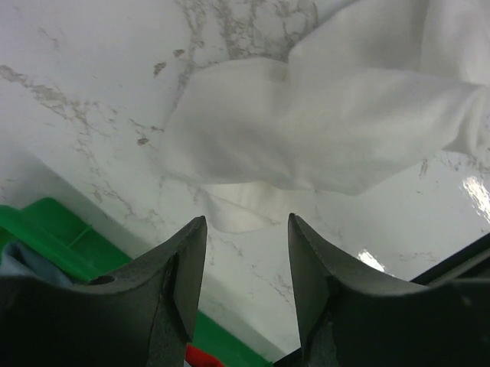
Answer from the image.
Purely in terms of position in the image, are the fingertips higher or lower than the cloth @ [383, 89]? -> Lower
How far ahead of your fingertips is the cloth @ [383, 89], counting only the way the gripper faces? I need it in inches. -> 1.7 inches
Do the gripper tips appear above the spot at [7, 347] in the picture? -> Yes
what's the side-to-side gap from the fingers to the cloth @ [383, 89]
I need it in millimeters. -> Right 65 millimeters
